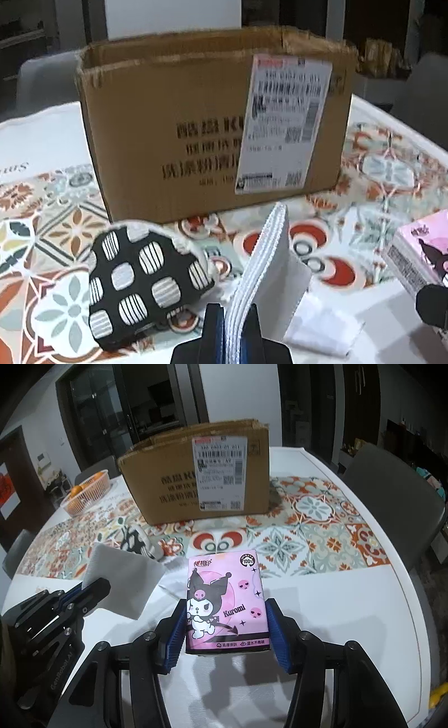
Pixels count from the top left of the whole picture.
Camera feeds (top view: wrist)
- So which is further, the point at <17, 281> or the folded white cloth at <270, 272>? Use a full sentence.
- Between the folded white cloth at <270, 272> and the point at <17, 281>, the one that lies farther from the camera is the point at <17, 281>.
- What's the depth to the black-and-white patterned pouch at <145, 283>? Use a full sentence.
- The distance from the camera to the black-and-white patterned pouch at <145, 283> comes out to 20.2 centimetres.
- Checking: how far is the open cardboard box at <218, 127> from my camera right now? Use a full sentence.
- The depth of the open cardboard box at <218, 127> is 27.3 centimetres.
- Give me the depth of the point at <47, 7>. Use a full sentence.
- Judging by eye, the point at <47, 7> is 135.9 centimetres from the camera.
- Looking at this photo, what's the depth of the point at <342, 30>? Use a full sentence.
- The camera is separated from the point at <342, 30> by 239.3 centimetres.
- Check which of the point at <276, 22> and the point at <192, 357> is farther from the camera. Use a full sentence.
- Of the pair the point at <276, 22> and the point at <192, 357>, the one farther out is the point at <276, 22>.
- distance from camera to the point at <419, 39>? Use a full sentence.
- The camera is separated from the point at <419, 39> by 235.3 centimetres.
